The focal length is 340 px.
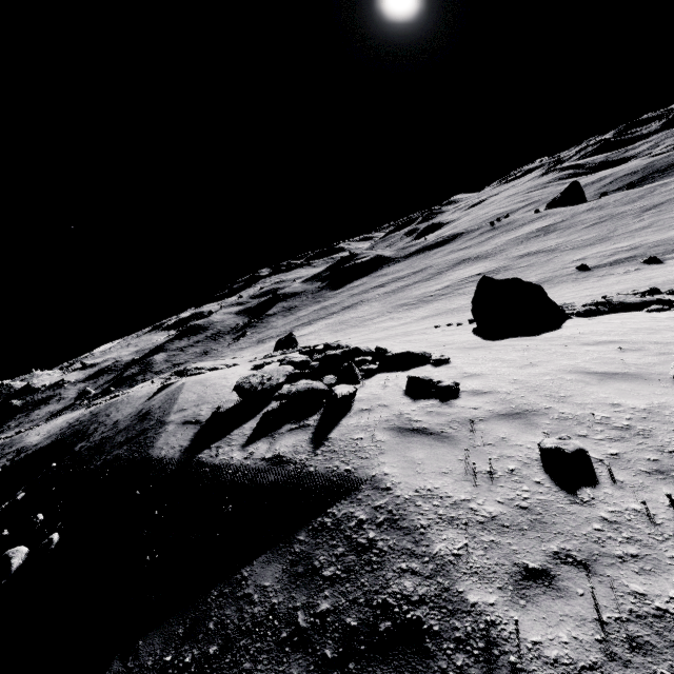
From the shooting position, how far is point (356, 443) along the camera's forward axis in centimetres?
572

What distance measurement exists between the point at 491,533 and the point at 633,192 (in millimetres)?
98470

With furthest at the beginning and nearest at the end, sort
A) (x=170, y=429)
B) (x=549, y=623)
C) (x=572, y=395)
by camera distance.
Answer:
(x=170, y=429), (x=572, y=395), (x=549, y=623)

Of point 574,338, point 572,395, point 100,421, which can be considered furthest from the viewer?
point 100,421

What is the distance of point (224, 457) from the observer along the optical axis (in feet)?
21.2

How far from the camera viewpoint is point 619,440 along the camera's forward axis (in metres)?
4.69

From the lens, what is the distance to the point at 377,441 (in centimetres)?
567

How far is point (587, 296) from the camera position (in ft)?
78.1

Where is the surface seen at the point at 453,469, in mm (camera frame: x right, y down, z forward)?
(1608, 1826, 4656)

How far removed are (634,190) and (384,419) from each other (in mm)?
101240

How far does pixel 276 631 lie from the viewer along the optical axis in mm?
3508

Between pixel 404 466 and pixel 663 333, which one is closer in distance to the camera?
pixel 404 466

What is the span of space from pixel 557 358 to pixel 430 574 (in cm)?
682

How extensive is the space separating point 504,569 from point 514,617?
47 cm

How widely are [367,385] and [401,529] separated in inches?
178

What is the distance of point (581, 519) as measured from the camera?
356 cm

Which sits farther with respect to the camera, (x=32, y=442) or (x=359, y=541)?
(x=32, y=442)

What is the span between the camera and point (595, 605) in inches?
110

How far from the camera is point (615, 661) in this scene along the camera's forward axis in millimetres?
2434

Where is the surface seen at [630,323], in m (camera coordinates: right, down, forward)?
(9.23, -0.41, 10.61)

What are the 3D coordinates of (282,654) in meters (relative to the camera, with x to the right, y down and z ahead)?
(-0.53, 3.10, 3.29)

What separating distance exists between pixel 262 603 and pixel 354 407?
12.8ft
